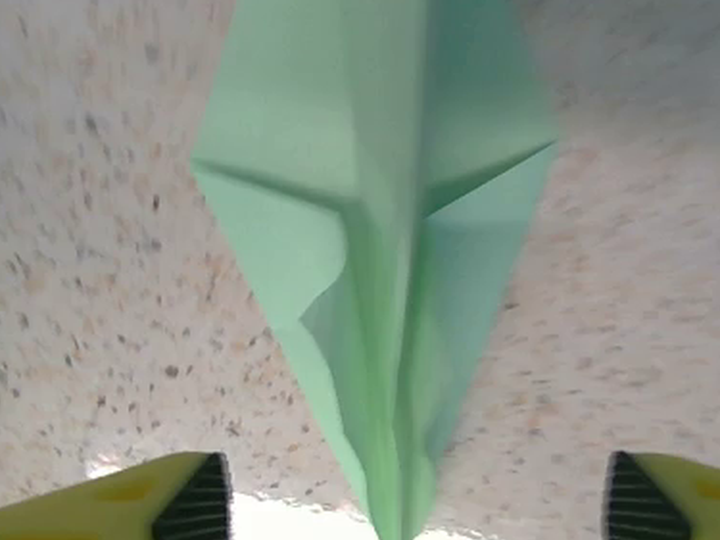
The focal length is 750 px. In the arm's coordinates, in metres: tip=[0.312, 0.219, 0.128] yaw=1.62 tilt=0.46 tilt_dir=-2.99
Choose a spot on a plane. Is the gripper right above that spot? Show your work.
Plane: pixel (379, 166)
Spot straight below the gripper: (437, 333)
Gap right in the picture ≈ -0.017 m
Gap up in the picture ≈ 0.047 m
Picture right, in the arm's axes = (cos(yaw), sin(yaw)) = (cos(1.62), sin(1.62)) = (-0.049, 0.999)
Picture up, in the arm's axes = (-sin(yaw), cos(yaw)) = (-0.999, -0.049)
Move = gap right × picture right + gap up × picture up = -0.017 × (-0.049, 0.999) + 0.047 × (-0.999, -0.049) = (-0.046, -0.019) m
Target = tip + move = (0.312, 0.219) + (-0.046, -0.019) = (0.266, 0.200) m
Length of the move = √((-0.046)² + (-0.019)²) = 0.050 m
Lined up (within 0.02 m)? 0.050 ≥ 0.02, so no
